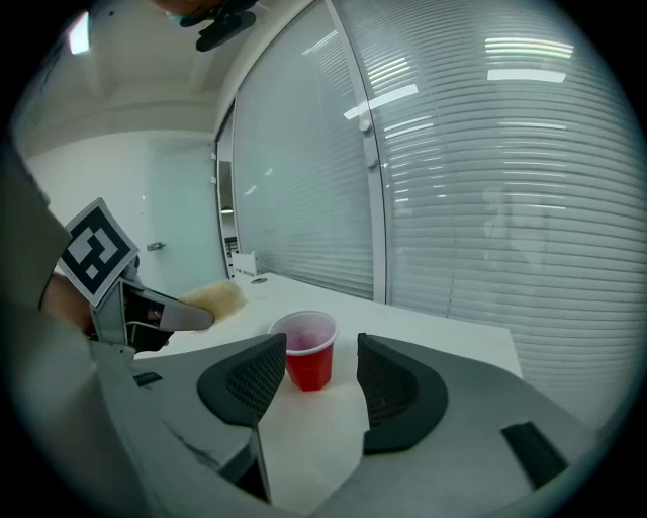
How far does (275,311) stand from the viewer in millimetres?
332

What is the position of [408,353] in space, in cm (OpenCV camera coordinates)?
(4.1, 4.7, 6.1)

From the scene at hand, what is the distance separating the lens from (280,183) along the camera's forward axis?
606mm

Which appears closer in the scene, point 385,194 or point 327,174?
point 385,194

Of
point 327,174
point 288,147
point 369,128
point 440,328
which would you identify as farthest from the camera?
point 288,147

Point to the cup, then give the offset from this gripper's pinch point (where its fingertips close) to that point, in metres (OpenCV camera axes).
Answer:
(306,351), offset (-0.009, 0.033, 0.019)

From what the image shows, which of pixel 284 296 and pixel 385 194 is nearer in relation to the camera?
pixel 385 194

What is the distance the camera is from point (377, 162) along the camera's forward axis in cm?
31.3

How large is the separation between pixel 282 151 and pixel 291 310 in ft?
2.054

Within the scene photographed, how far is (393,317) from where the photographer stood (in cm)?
26.6

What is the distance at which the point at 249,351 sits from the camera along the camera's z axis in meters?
0.065

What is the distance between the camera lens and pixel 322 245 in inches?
20.06

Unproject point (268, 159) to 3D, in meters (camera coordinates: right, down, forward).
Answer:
(-0.271, -0.474, 0.643)

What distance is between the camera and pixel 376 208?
33.8cm

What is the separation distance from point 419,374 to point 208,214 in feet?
7.133

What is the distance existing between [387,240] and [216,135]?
2.389 metres

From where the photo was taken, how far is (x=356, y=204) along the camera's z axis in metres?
0.398

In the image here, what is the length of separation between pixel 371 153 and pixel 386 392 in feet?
1.355
